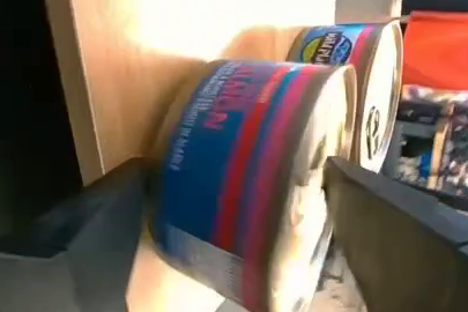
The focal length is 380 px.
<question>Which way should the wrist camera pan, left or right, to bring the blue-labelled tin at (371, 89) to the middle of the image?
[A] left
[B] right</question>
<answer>[B]</answer>
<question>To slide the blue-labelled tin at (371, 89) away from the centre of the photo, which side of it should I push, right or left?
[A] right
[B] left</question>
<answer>[B]</answer>
